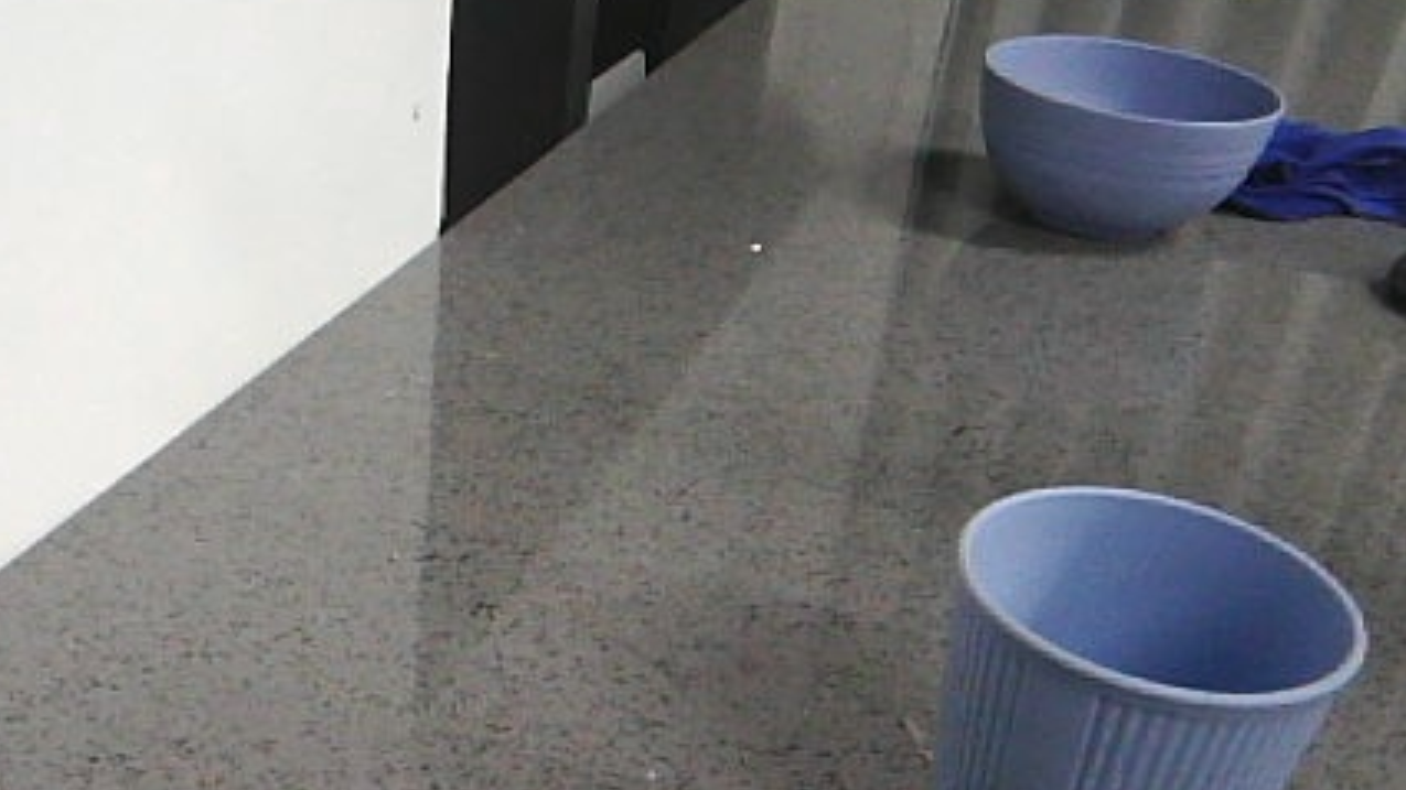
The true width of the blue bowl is 130 mm.
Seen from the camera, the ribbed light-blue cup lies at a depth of 310 mm.
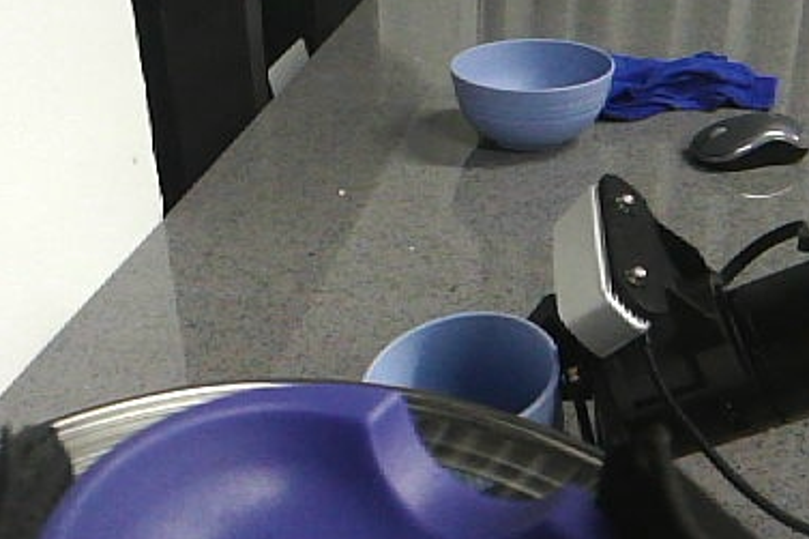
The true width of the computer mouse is 48 mm.
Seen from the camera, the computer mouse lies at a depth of 876 mm.
